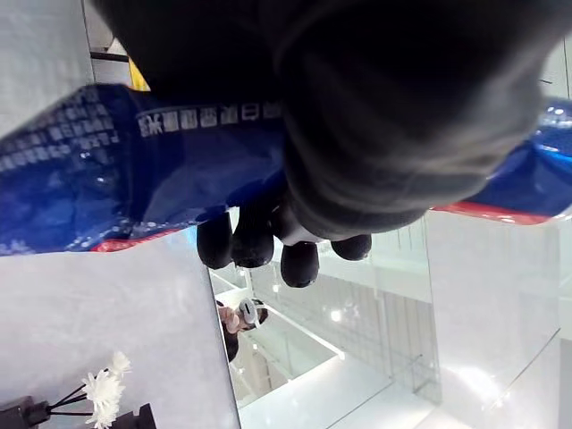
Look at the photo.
Taking depth into account, point <100, 104> and point <216, 138> are 1.1 in apart.
The nearer to the camera, of point <249, 122> and point <253, 258>, is point <249, 122>.
Looking through the camera, point <58, 148> is about 2.7 in away.
The actual distance between point <253, 258> and point <233, 137> is close to 1.9 in.
